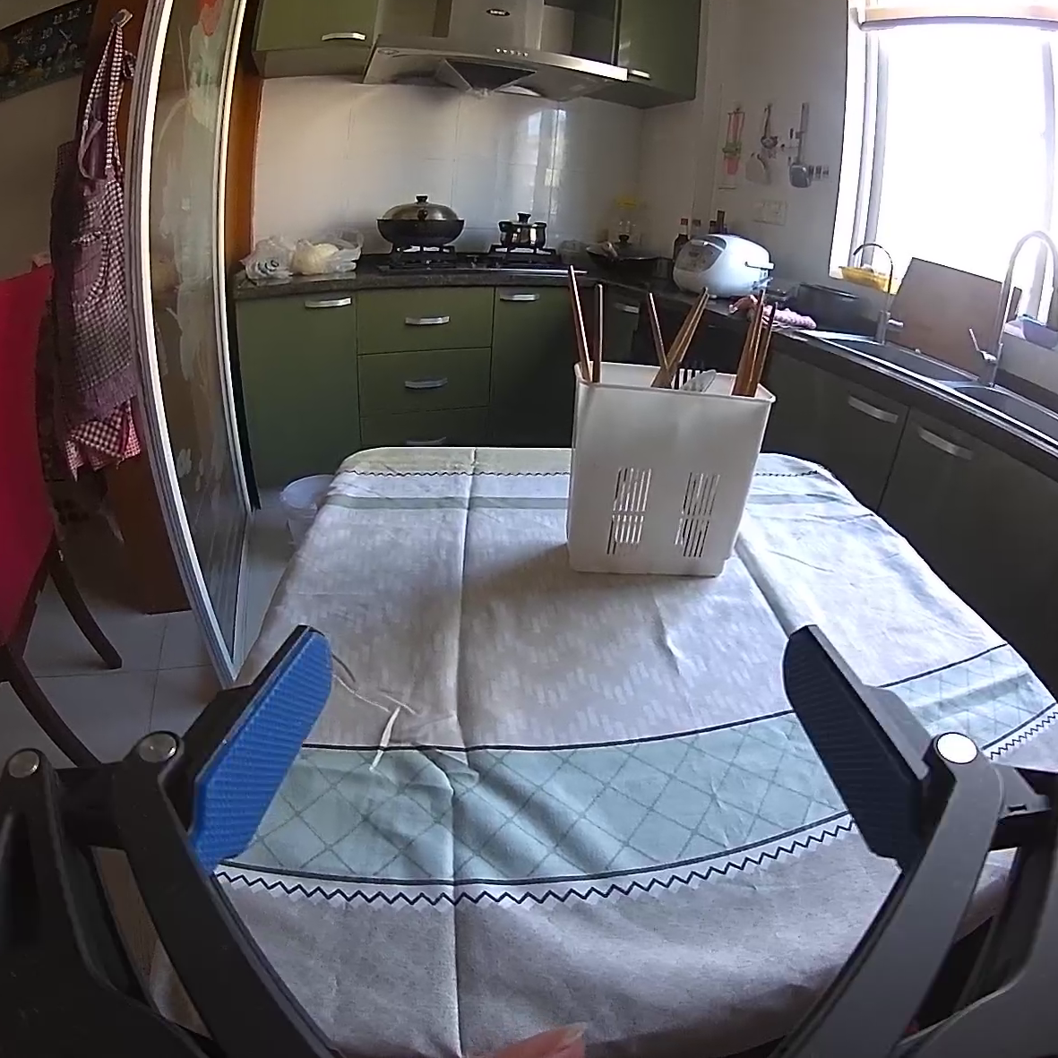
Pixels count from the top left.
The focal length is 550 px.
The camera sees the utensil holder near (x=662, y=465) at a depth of 40 cm.
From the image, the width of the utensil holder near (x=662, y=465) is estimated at 14 cm.
